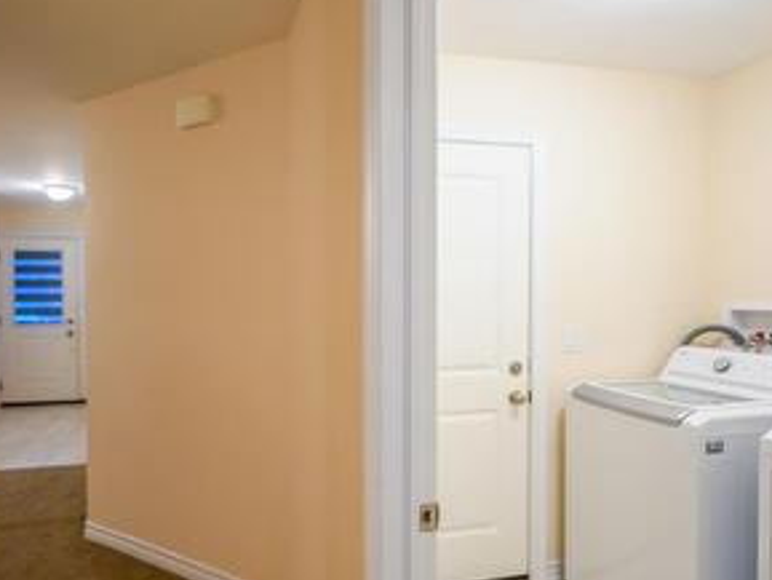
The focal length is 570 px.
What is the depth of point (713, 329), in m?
2.572
